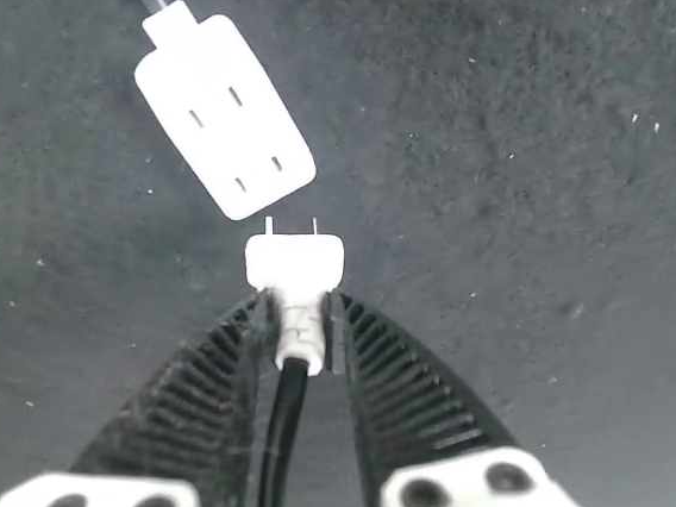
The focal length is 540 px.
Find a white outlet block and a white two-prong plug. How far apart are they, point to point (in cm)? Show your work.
White outlet block: pixel (224, 131), depth ≈ 14.5 cm
White two-prong plug: pixel (295, 260), depth ≈ 13.8 cm
Gap across the image ≈ 3.9 cm
Depth gap = 14.5 − 13.8 = 0.7 cm
Distance = √(gap across the image² + depth gap²) = √(3.9² + 0.7²) = 4.0 cm
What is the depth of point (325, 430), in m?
0.24
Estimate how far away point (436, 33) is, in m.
0.16
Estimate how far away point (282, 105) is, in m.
0.15
